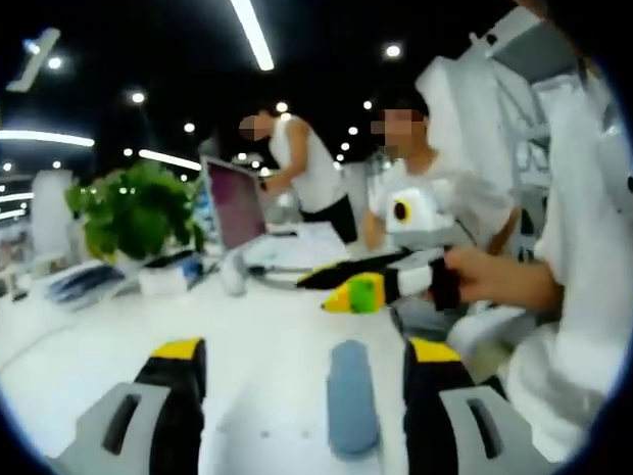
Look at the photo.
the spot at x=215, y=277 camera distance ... 42.3 centimeters
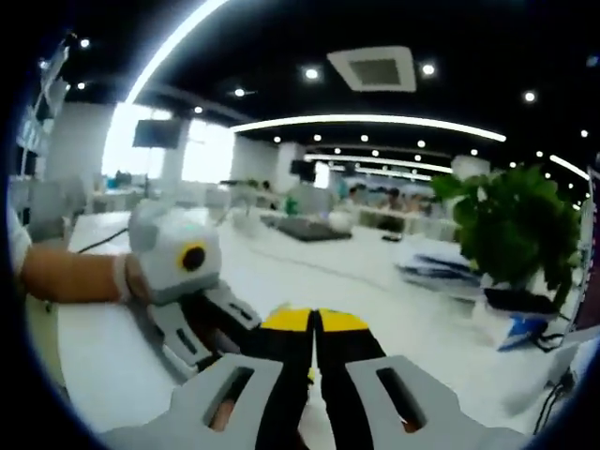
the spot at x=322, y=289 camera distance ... 32.5 centimeters
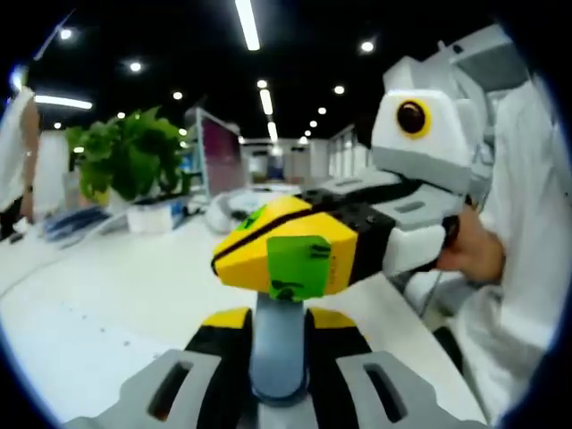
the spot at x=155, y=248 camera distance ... 23.1 centimeters
